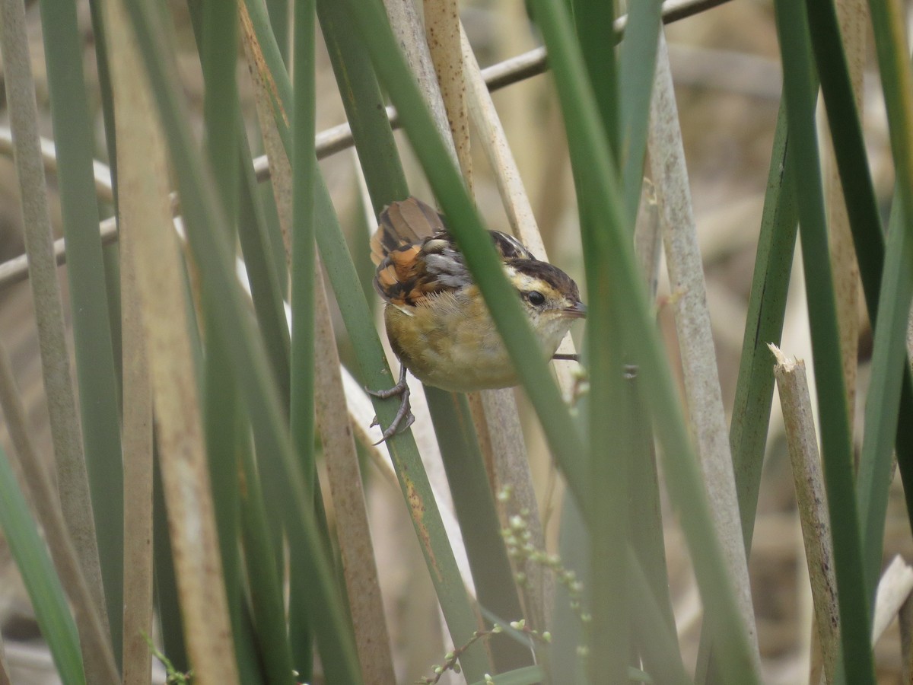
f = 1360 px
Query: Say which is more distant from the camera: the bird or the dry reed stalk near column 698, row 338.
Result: The bird is farther.
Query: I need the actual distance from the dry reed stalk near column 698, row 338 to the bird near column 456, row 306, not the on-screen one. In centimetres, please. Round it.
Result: Looks like 13 cm.
